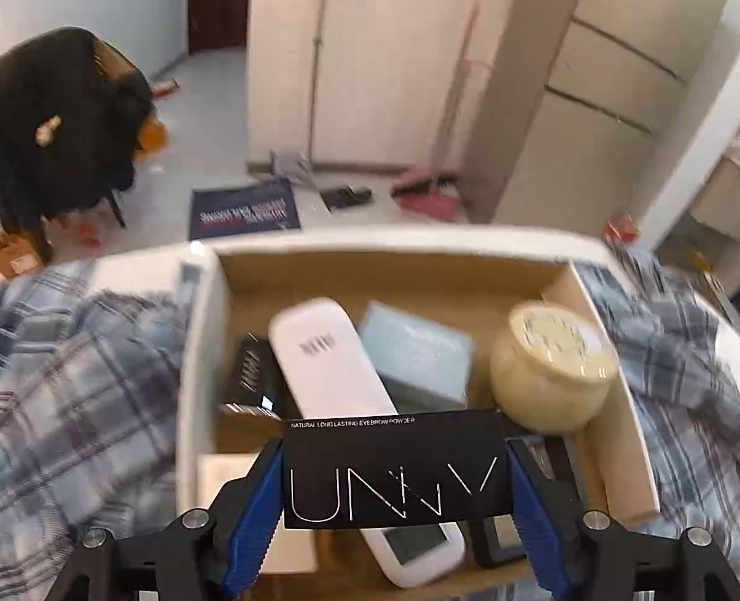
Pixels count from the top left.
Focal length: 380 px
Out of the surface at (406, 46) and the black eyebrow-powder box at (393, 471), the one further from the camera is the surface at (406, 46).
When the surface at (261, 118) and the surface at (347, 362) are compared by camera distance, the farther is the surface at (261, 118).
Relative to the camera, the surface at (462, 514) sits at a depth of 9 cm.
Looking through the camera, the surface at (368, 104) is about 138 cm away.
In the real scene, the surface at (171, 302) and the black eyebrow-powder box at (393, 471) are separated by 19 cm, point to point.
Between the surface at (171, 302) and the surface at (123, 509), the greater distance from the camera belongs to the surface at (171, 302).
